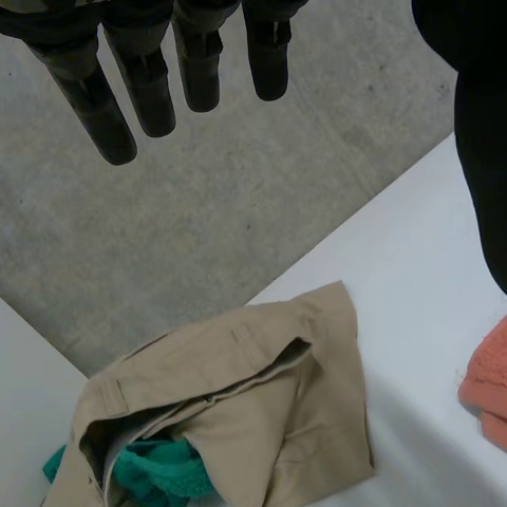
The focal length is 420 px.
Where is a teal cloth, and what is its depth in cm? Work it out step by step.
Location: (144, 469)
Opposite edges: (114, 474), (205, 472)
Span in the image = sqrt((205 - 114)**2 + (474 - 472)**2) = 91 px
Physical span ~ 6.3 cm
Depth = focal length * physical span / span in the image = 420 * 6.3 / 91 = 29.1 cm
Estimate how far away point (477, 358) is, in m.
0.261
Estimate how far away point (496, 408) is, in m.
0.236
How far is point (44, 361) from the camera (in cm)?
60.1
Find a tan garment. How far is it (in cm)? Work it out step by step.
Location: (238, 412)
Opposite edges: (71, 425), (365, 388)
Span in the image = sqrt((365 - 71)**2 + (425 - 388)**2) = 296 px
Physical span ~ 22.3 cm
Depth = focal length * physical span / span in the image = 420 * 22.3 / 296 = 31.6 cm
